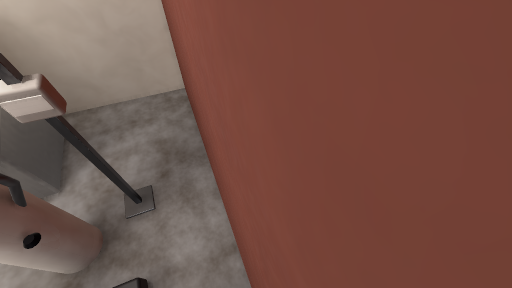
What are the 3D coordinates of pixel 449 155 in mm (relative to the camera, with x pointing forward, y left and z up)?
(104, -90, -5)

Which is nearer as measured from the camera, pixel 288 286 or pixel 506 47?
pixel 506 47

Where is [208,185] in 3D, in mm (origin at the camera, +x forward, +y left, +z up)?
(2643, 557, -487)

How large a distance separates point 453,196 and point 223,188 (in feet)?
5.555

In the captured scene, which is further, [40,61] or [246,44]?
[40,61]

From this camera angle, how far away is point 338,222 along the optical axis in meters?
0.219

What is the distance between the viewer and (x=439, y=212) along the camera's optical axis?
117mm

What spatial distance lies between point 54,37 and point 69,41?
0.125 meters

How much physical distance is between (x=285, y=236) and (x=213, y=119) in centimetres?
68.9

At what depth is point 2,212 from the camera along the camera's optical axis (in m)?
1.304

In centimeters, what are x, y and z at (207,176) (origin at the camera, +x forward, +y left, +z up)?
(270.9, 58.3, -39.1)

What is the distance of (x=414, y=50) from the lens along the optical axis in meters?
0.105

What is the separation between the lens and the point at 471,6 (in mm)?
82

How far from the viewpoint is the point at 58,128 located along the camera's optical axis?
4.566ft

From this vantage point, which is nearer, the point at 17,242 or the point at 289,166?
the point at 289,166

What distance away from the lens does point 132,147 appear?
2895 millimetres

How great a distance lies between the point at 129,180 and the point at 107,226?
52.7 centimetres

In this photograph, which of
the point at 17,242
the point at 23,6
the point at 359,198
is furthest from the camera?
the point at 23,6

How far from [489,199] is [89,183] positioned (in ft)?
10.609

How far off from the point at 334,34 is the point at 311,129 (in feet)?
0.289

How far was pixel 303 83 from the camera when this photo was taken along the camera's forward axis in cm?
20.6

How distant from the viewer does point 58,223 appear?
5.591ft

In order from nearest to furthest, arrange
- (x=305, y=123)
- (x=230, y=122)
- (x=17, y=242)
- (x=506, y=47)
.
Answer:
(x=506, y=47)
(x=305, y=123)
(x=230, y=122)
(x=17, y=242)
